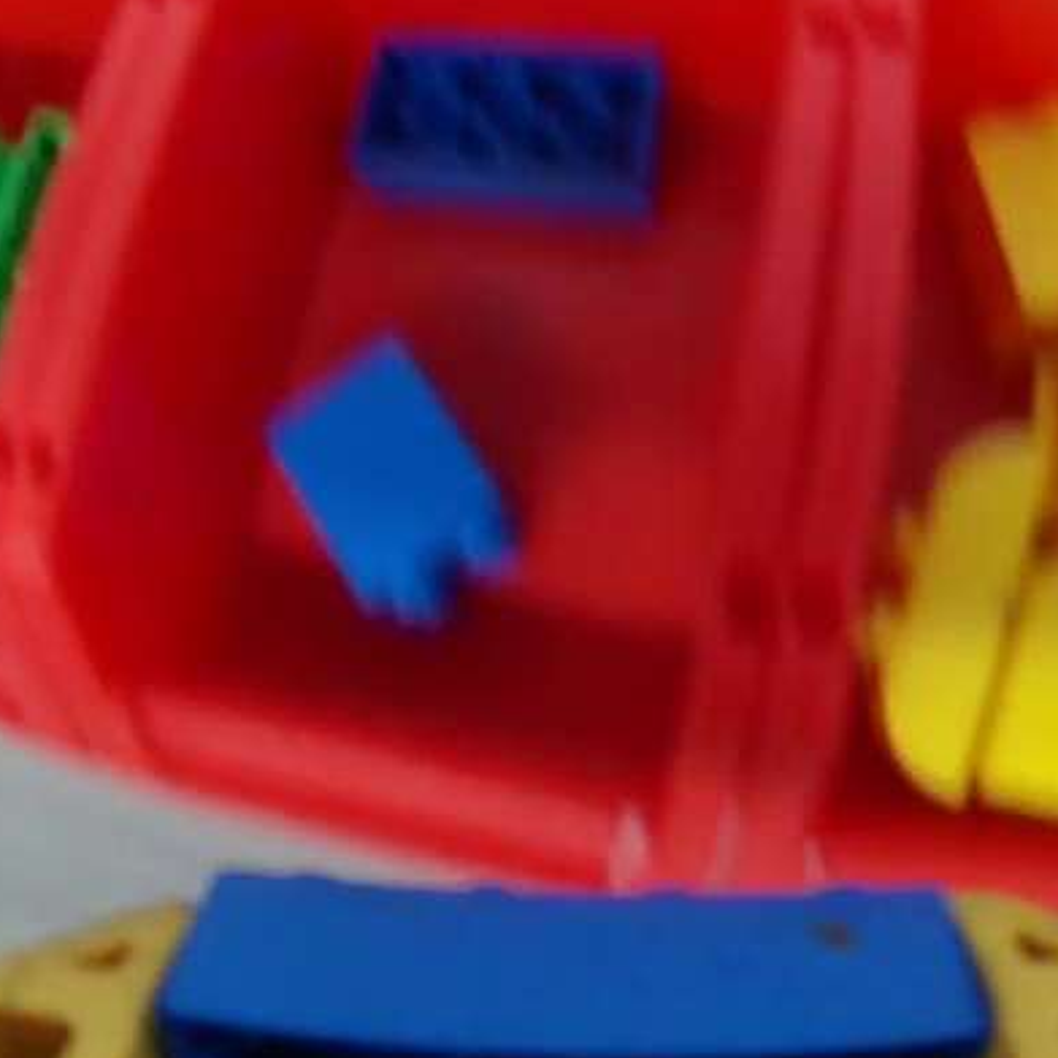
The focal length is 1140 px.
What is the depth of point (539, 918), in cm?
6.7
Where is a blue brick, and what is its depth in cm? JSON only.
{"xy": [477, 125], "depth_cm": 23.3}
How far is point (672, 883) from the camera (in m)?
0.170
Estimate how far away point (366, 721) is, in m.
0.209
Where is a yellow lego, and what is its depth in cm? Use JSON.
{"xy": [937, 639], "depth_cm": 18.4}
